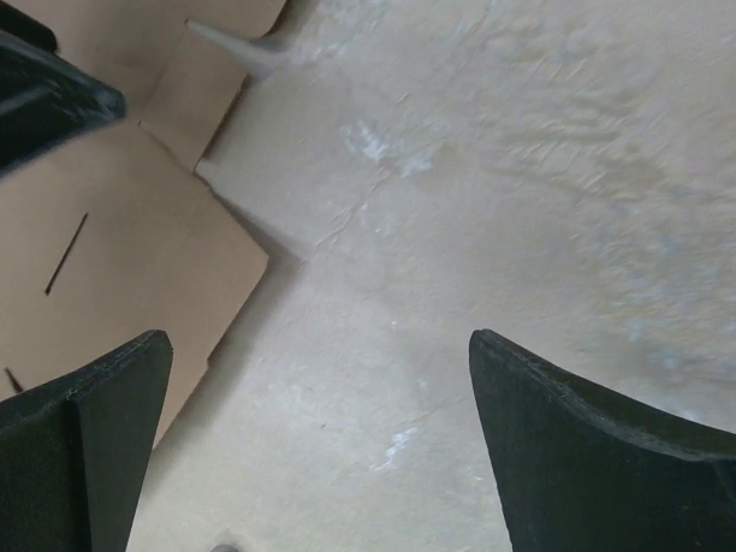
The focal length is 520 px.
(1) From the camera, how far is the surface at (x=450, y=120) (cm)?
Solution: 22.0
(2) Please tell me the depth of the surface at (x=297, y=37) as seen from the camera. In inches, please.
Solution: 9.6
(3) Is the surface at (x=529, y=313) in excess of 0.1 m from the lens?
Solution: yes
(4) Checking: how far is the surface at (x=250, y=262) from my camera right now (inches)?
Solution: 10.0
